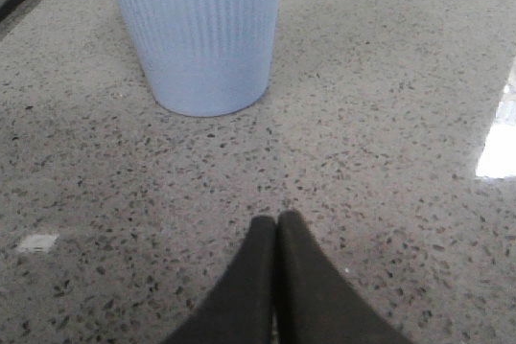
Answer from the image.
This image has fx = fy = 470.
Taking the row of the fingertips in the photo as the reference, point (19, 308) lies below it.
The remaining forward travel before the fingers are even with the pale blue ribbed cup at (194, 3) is 7 cm.
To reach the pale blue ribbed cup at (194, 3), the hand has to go left.
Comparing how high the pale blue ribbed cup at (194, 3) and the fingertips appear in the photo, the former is higher.
